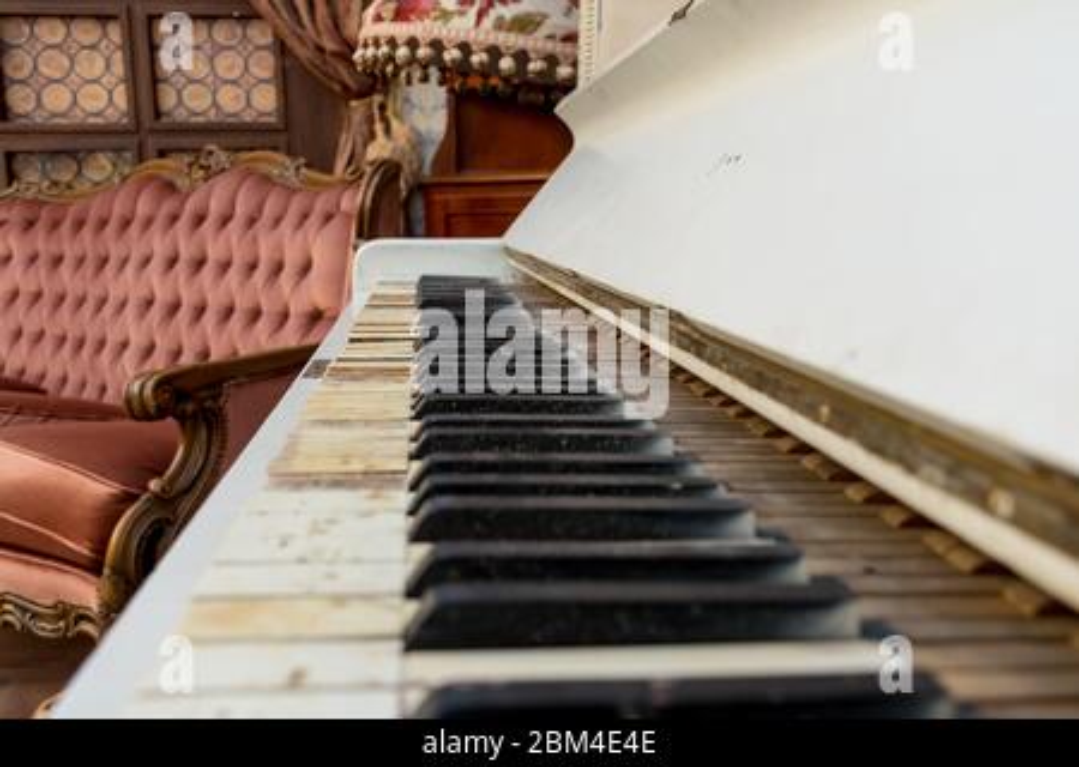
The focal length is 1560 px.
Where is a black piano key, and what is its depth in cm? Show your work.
Position in the image: (691, 698)
Edges: (418, 708), (950, 703)
Apparent span = sqrt((950 - 418)^2 + (708 - 703)^2) = 532 px
Real span: about 9.5 cm
Distance from the camera = focal length * real span / apparent span = 1560 * 9.5 / 532 = 27.9 cm
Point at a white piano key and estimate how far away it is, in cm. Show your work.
Position in the image: (641, 662)
Edges: (406, 667), (881, 657)
Apparent span = sqrt((881 - 406)^2 + (667 - 657)^2) = 475 px
Real span: about 8.8 cm
Distance from the camera = focal length * real span / apparent span = 1560 * 8.8 / 475 = 28.9 cm
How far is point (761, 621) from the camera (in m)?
0.298
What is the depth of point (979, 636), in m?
0.300
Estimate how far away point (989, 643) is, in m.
0.298
